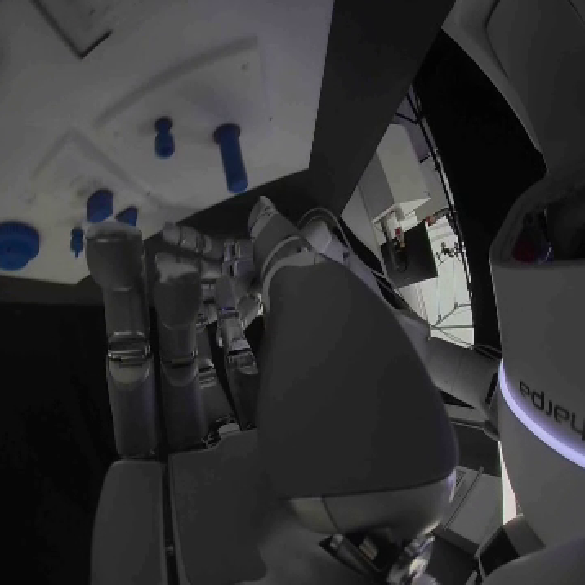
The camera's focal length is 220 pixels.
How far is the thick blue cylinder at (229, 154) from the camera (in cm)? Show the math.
Physical size ≈ 4.7 cm
Edges: (225, 124), (236, 192)
Apparent size = sqrt((236 - 225)^2 + (192 - 124)^2) = 69 px
Distance from the camera = focal length * physical size / apparent size = 220 * 4.7 / 69 = 15.0 cm
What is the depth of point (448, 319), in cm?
296.8
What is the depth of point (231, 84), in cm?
11.5
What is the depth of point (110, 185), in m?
0.144
